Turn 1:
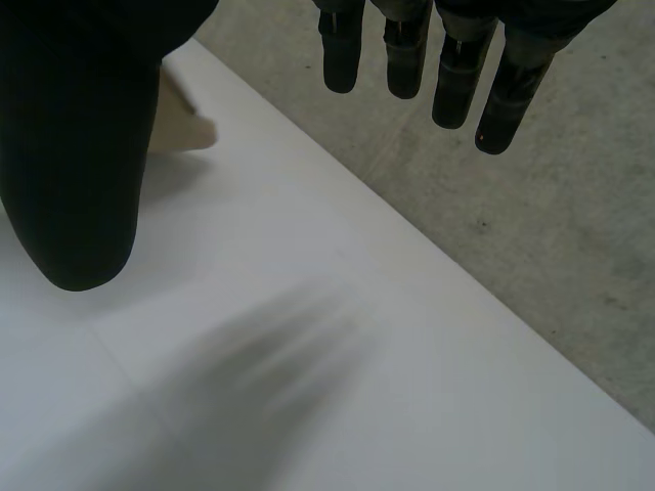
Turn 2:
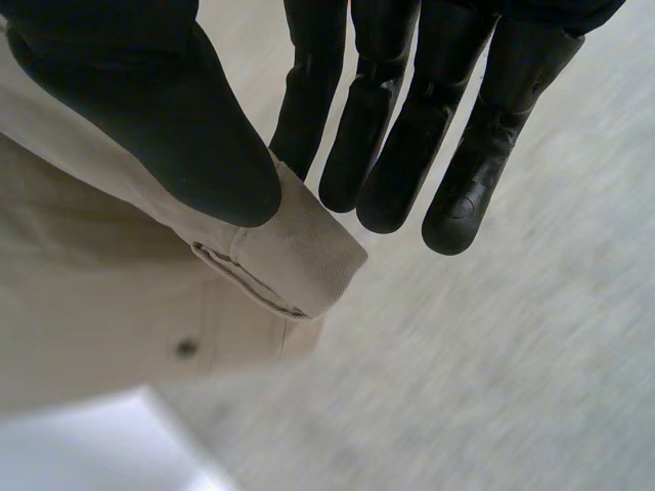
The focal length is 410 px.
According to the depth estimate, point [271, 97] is 68cm from the camera.
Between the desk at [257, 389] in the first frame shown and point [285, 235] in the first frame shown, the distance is 21cm.
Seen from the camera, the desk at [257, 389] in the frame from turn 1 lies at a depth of 34cm.
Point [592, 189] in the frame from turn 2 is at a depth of 61cm.
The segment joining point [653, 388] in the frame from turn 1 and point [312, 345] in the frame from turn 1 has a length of 51cm.
